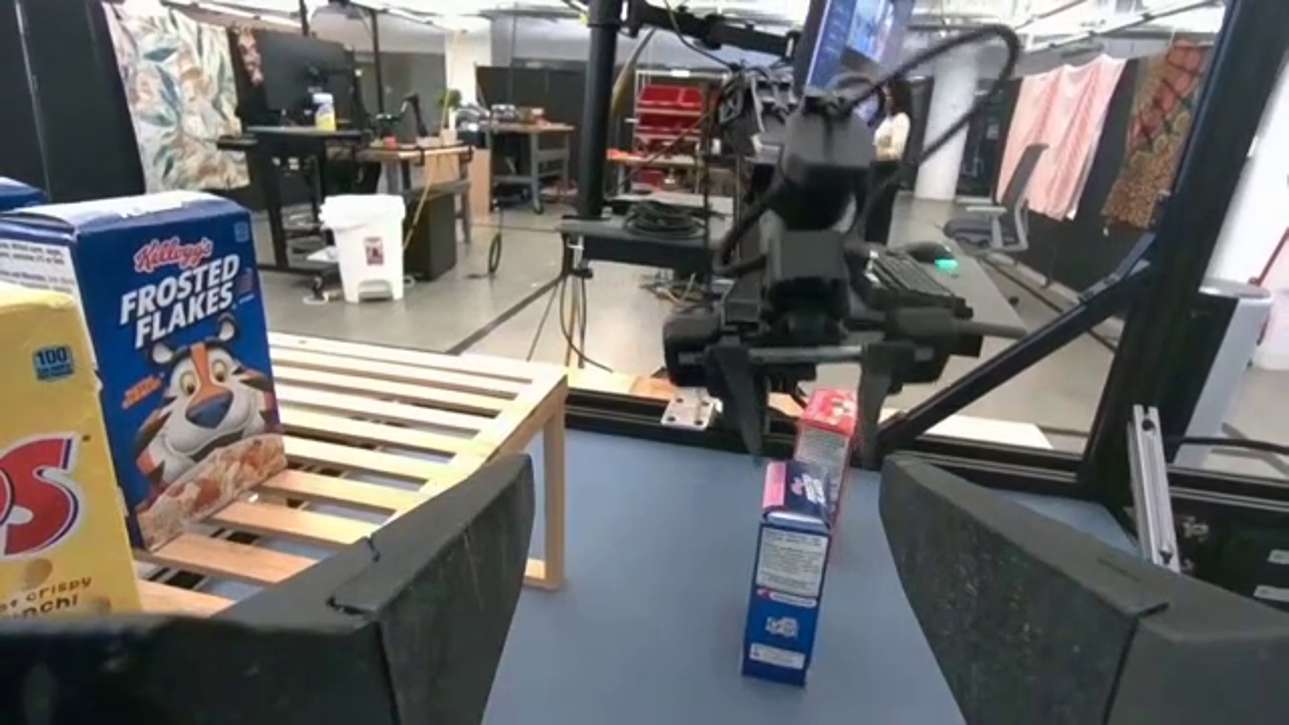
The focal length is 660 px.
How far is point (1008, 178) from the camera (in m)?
4.795
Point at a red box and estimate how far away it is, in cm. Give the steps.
Position in the image: (830, 415)
Endpoints: (796, 448), (849, 459)
Apparent span = √((849 - 796)² + (459 - 448)²) = 54 px
Physical span ≈ 4.0 cm
Depth = focal length · physical span / apparent span = 660 · 4.0 / 54 = 48.9 cm
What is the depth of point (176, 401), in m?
0.241
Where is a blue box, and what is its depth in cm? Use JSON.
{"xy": [794, 540], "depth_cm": 37.0}
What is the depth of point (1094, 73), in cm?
409.5
